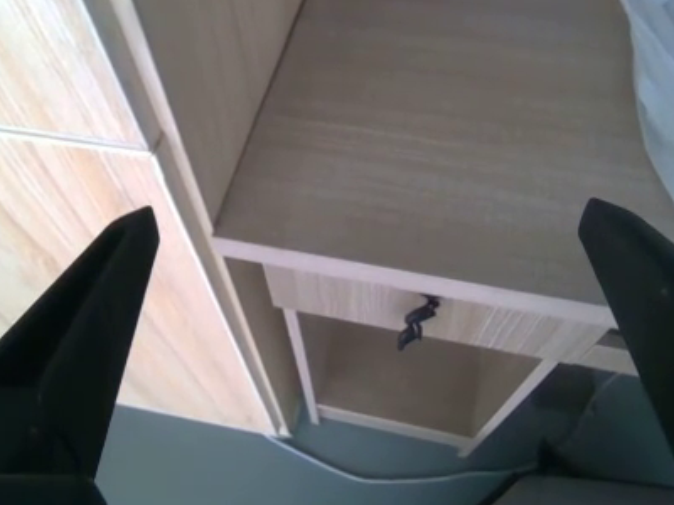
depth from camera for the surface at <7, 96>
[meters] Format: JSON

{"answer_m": 0.275}

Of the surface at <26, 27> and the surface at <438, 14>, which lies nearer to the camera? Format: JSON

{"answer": "surface at <26, 27>"}

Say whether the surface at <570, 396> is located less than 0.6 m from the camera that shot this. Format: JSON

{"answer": false}

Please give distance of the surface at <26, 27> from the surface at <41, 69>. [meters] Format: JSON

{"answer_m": 0.025}

